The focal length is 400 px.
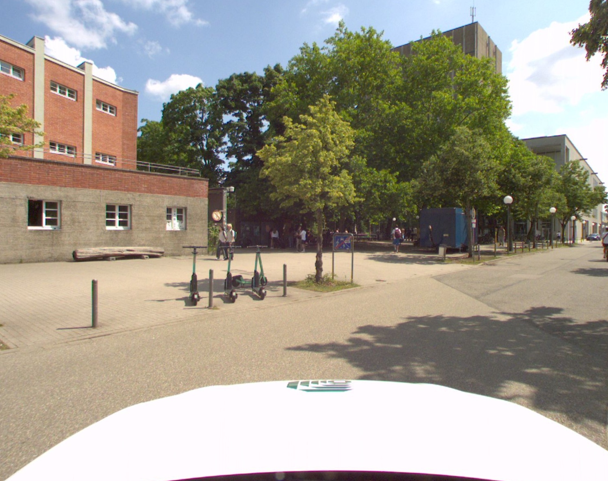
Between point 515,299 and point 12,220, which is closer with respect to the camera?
point 515,299

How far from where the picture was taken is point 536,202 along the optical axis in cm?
3555

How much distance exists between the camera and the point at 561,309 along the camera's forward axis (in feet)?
26.5

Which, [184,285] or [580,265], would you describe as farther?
[580,265]

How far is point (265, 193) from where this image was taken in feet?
115

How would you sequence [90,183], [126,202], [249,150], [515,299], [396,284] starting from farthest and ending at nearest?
[249,150], [126,202], [90,183], [396,284], [515,299]

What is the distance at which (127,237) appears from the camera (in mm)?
18699

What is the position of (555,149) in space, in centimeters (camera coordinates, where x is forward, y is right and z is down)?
(7454, 4866, -1732)

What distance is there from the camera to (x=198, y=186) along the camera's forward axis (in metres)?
21.5

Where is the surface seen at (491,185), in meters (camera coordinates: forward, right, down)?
(23.91, 11.52, -3.36)

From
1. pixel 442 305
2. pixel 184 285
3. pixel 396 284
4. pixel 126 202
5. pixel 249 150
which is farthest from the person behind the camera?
pixel 249 150

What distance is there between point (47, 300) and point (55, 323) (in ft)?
8.07

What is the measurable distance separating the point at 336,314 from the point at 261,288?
2.46 metres

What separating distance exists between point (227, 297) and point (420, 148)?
81.7 feet

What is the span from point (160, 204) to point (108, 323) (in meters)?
13.8

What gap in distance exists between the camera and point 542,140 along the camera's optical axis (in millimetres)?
71334

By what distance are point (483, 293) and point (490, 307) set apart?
2234mm

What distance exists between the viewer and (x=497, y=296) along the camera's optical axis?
9897 millimetres

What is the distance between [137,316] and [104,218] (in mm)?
12097

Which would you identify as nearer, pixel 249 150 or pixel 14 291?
pixel 14 291

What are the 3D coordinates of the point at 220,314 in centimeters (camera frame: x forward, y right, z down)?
(789, -163, 144)

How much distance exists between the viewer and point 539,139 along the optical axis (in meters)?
71.7

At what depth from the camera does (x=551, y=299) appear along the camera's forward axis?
933 centimetres
